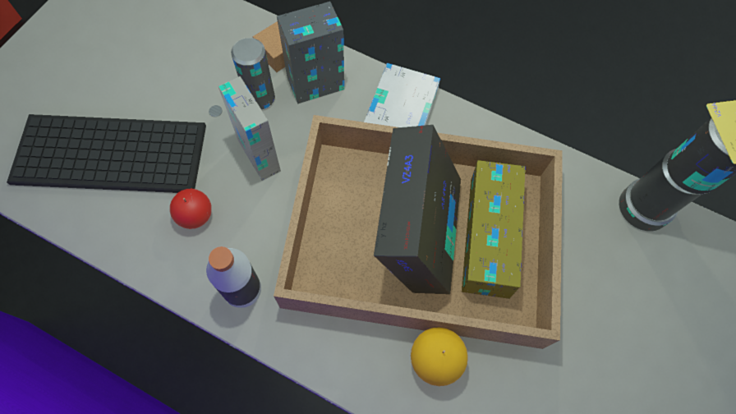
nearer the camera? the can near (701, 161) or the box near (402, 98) The can
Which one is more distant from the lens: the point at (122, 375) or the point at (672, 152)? The point at (122, 375)
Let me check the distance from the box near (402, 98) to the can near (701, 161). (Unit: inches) 18.2in
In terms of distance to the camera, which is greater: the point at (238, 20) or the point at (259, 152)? The point at (238, 20)
